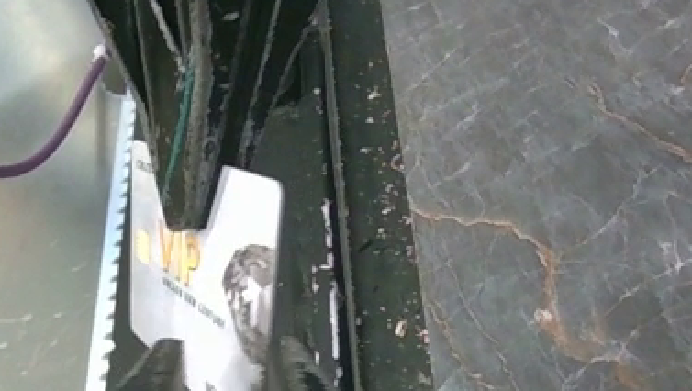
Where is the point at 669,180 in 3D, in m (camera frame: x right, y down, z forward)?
(0.115, -0.004, 0.306)

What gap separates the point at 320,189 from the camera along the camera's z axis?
369 millimetres

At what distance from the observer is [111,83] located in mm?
490

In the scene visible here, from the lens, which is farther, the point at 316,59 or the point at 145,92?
the point at 316,59

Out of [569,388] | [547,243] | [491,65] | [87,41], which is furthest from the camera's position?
[87,41]

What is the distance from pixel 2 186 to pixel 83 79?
0.088 m

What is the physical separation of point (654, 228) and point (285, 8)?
7.73 inches

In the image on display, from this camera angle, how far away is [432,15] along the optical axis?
0.409 metres

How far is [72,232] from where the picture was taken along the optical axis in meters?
0.424

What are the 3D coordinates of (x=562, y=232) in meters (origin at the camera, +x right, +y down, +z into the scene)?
(0.079, 0.014, 0.310)

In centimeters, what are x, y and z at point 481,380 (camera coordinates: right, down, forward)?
(4.7, 6.6, 28.7)

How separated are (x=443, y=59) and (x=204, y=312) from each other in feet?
0.812

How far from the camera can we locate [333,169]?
0.377m

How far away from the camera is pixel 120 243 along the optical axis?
1.316 ft

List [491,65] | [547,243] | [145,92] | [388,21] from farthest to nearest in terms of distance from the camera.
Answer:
[388,21] → [491,65] → [547,243] → [145,92]

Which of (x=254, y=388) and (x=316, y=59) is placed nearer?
(x=254, y=388)

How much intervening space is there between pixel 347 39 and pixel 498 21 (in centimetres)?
8.0

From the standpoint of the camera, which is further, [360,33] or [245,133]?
[360,33]

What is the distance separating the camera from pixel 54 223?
0.435m

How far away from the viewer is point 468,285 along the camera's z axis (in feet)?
1.023

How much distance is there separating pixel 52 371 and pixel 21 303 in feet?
0.189

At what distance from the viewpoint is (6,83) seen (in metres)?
0.552

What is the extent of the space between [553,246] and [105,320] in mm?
209
